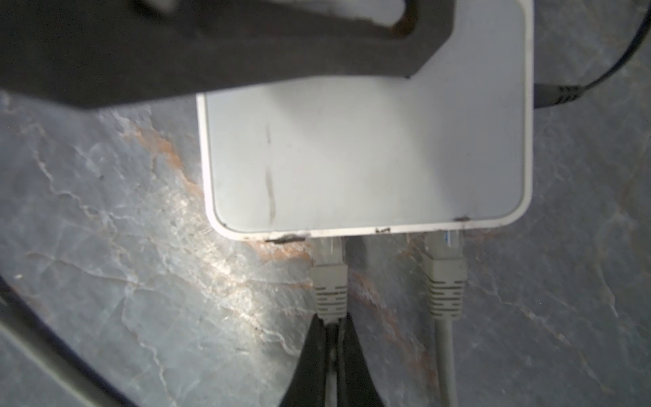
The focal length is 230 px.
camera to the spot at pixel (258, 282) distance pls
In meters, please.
0.097 meters
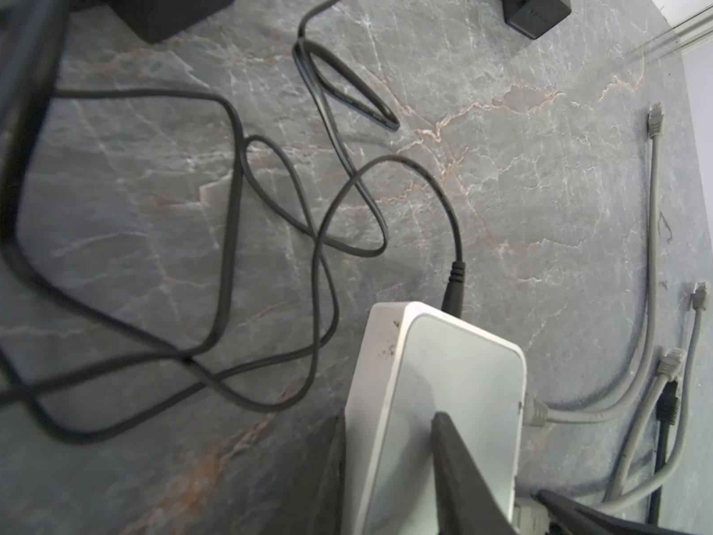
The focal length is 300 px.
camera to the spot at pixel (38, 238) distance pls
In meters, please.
0.076 meters
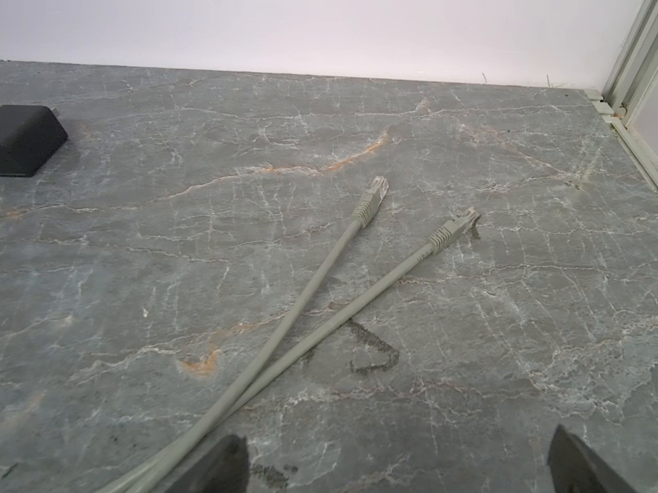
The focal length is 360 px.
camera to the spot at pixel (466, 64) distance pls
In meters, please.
0.382 meters
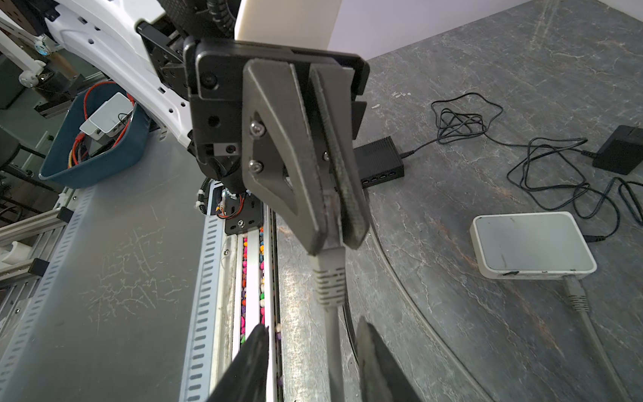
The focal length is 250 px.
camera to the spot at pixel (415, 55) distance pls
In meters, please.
0.577 meters
